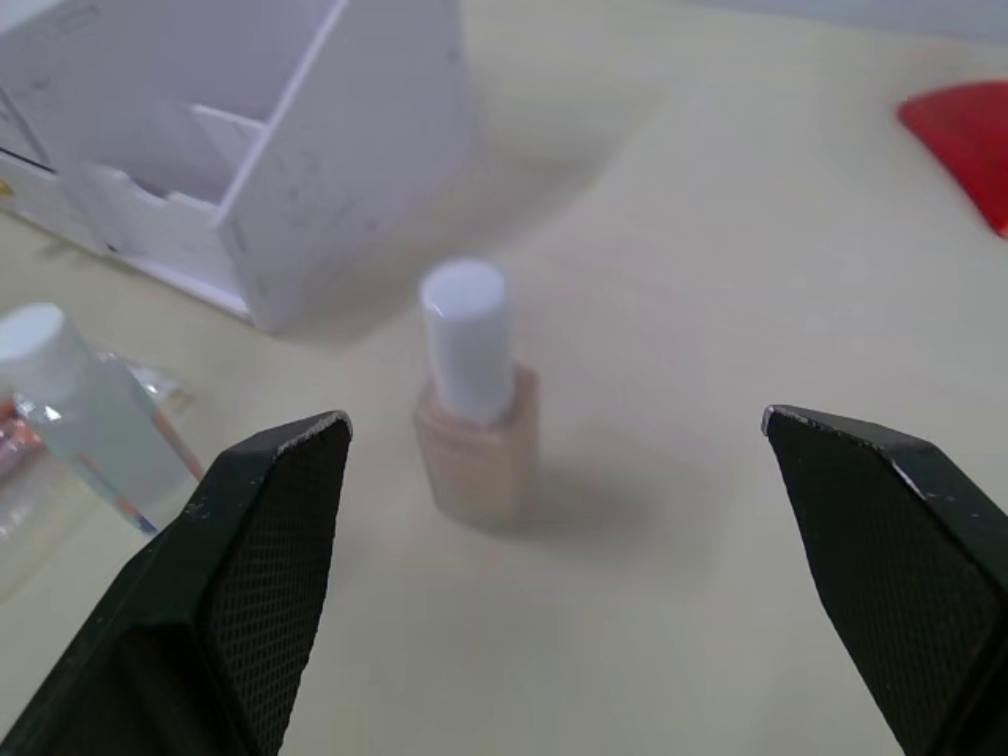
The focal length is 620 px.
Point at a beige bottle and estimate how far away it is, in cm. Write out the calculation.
Position in the image: (478, 410)
Edge pixels: (421, 394), (537, 394)
Size in the image = 537 − 421 = 116 px
Real size ≈ 3.7 cm
Distance = focal length × real size / size in the image = 620 × 3.7 / 116 = 19.8 cm
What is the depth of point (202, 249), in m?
0.295
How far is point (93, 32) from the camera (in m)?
0.289
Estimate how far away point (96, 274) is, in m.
0.349
